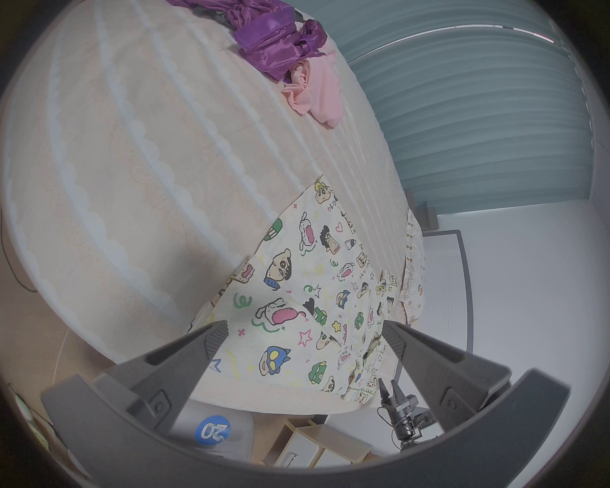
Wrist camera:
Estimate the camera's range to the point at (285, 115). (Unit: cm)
24.6 cm
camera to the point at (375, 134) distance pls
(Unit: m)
0.748 m
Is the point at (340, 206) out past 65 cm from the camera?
no
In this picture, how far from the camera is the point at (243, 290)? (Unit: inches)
6.2 in
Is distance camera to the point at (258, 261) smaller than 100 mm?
no
